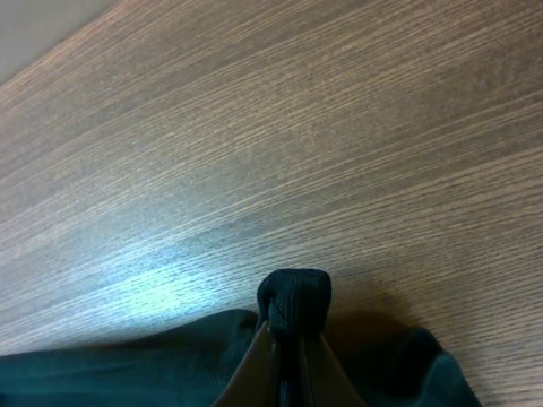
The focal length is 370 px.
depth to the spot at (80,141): 32 cm
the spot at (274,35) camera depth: 25 cm
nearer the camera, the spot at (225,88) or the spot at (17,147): the spot at (225,88)
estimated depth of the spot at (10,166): 36 cm
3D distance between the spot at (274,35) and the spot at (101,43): 17 cm
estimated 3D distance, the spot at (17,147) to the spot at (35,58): 9 cm
